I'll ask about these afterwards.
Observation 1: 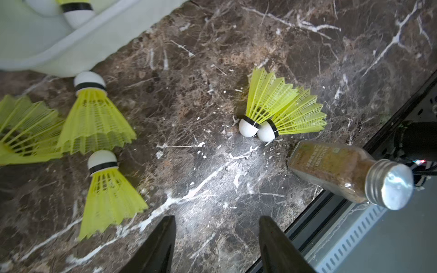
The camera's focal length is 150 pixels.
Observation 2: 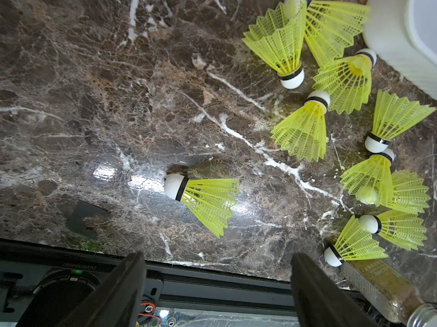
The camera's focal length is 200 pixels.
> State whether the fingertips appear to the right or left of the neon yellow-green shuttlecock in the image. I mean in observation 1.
right
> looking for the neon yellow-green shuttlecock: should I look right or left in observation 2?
right
